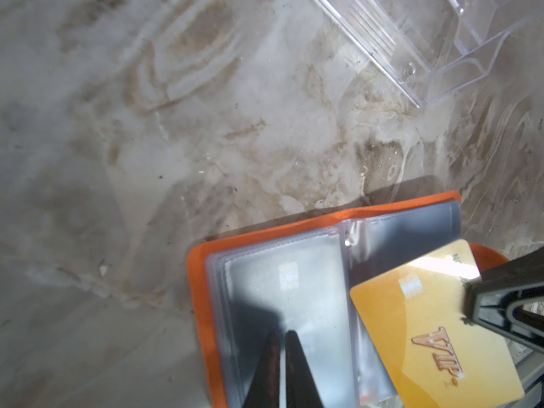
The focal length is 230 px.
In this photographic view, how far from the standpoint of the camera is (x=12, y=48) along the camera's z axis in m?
0.073

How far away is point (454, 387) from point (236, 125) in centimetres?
15.2

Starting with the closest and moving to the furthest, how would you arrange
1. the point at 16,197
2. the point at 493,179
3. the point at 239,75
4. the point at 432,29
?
the point at 16,197, the point at 239,75, the point at 432,29, the point at 493,179

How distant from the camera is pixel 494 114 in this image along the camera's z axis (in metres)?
0.164

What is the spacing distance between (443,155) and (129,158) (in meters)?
0.172

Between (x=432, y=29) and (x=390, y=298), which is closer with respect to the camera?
(x=390, y=298)

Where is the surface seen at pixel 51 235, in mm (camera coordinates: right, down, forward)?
(-70, 9, 77)

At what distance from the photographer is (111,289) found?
3.27 inches

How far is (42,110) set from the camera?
0.247 feet

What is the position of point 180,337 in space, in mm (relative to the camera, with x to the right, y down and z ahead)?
(-36, 50, 92)

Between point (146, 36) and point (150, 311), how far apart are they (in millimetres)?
91

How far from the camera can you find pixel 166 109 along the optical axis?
3.44 inches

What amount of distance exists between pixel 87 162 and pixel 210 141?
4.0 cm

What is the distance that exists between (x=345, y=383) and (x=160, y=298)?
93 millimetres

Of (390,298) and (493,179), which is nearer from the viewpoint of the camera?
(390,298)

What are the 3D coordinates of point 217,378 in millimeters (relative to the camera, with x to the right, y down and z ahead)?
(-22, 67, 94)

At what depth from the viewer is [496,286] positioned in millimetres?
92

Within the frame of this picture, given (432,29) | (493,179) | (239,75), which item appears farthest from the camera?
(493,179)

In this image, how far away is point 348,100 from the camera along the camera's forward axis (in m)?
0.116

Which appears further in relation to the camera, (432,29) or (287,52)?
(432,29)

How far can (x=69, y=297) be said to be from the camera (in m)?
0.079

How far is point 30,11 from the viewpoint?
7.4cm
